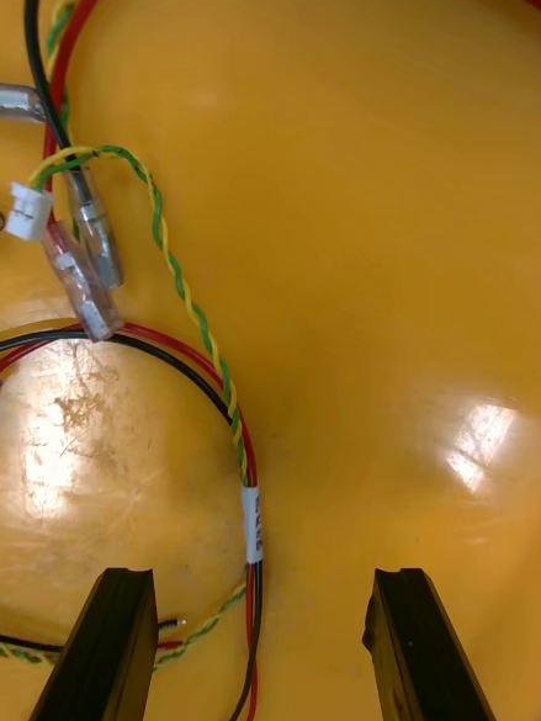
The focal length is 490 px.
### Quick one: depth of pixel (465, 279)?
In camera coordinates, pixel (465, 279) has a depth of 0.102 m.

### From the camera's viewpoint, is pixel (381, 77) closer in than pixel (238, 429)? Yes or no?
yes

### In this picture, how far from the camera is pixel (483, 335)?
From the lens, pixel (483, 335) is about 0.107 m away.

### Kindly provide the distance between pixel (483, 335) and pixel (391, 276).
The vector from pixel (483, 335) to pixel (391, 276) has a length of 0.026 m.

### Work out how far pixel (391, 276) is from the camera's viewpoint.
The camera's distance to pixel (391, 276) comes out to 0.100 m.

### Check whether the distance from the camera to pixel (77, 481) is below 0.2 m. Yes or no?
yes

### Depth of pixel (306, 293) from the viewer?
By my estimate, pixel (306, 293) is 0.101 m from the camera.

